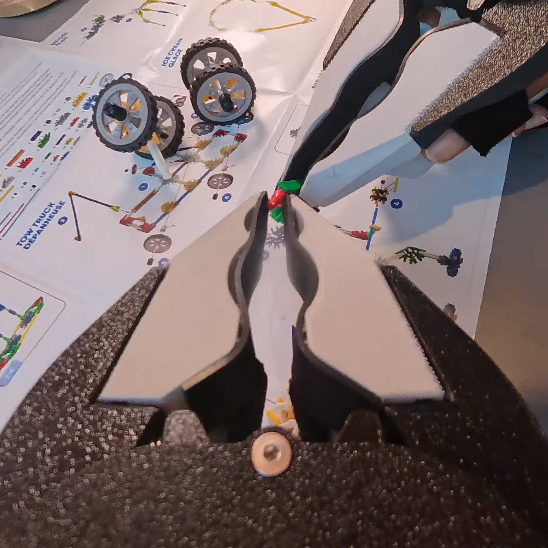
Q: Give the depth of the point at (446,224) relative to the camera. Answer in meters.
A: 0.188
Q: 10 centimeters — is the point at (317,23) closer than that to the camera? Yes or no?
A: no
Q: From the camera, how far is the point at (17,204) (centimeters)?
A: 25.5
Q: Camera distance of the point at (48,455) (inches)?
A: 2.4
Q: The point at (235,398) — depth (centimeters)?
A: 7.6
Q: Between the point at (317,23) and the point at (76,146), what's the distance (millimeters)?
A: 221
